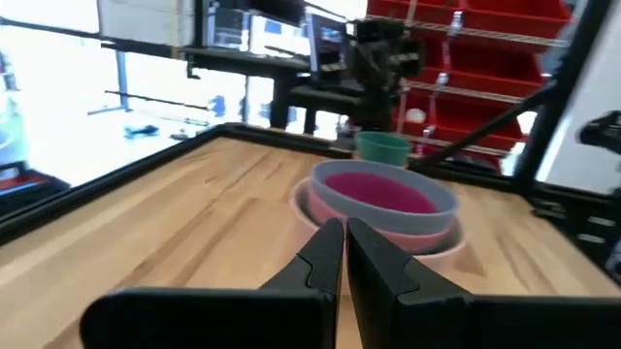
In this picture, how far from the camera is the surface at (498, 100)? Approximately 78.0 in
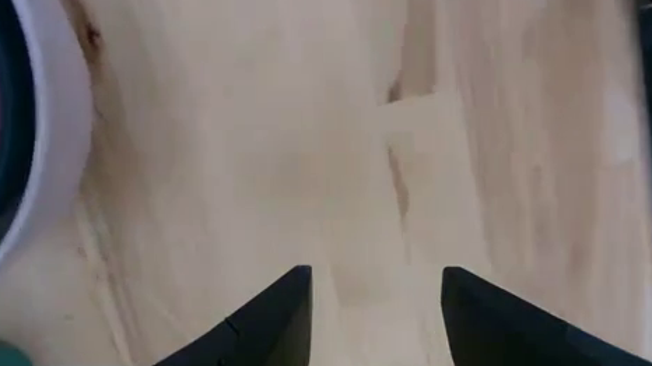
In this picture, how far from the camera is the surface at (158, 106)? Approximately 10.3 in
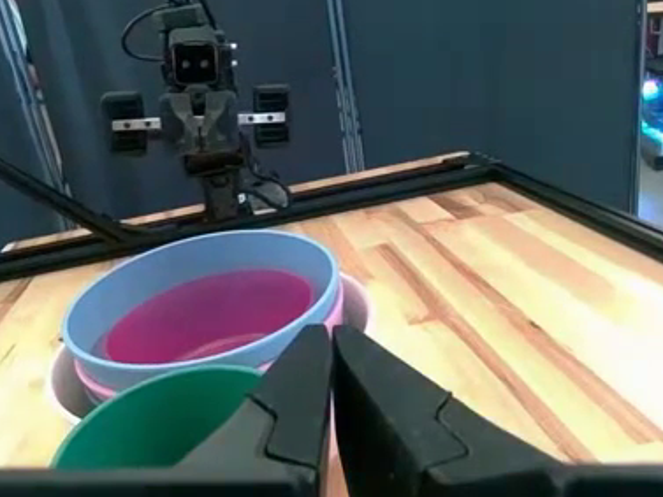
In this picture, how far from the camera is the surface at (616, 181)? Approximately 61.7 in
